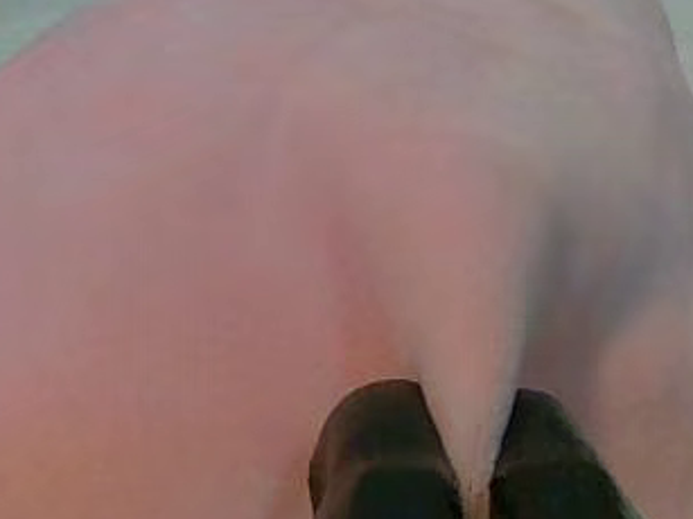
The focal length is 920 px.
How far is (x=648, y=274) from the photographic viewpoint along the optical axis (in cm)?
13.5

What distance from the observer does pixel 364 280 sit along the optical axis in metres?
0.109

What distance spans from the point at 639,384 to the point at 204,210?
67mm

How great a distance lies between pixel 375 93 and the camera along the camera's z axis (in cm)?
14.0

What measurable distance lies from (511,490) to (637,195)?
82 millimetres

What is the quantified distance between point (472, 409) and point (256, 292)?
4.4cm

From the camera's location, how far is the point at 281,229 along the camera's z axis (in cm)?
12.6

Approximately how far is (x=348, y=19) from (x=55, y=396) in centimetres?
9.4

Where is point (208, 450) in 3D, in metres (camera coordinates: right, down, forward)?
(-0.016, 0.022, 0.104)

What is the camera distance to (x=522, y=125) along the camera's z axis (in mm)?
134

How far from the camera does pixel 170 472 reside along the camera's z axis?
102 millimetres

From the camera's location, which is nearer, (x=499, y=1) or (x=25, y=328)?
(x=25, y=328)

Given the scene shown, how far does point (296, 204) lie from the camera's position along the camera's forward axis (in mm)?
127

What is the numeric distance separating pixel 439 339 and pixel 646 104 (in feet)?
0.327

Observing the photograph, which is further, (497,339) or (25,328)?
(25,328)

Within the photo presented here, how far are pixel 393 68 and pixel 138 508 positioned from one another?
0.267ft

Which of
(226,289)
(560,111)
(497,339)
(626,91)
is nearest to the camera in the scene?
(497,339)

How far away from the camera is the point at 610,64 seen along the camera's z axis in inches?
6.94

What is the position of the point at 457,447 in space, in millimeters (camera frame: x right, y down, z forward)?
(10, 17, 80)

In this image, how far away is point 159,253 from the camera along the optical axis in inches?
5.12

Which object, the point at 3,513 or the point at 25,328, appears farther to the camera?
the point at 25,328

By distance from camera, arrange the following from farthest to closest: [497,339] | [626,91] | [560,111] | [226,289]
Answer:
[626,91] > [560,111] > [226,289] > [497,339]

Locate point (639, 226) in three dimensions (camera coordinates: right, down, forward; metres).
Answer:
(0.044, -0.005, 0.137)
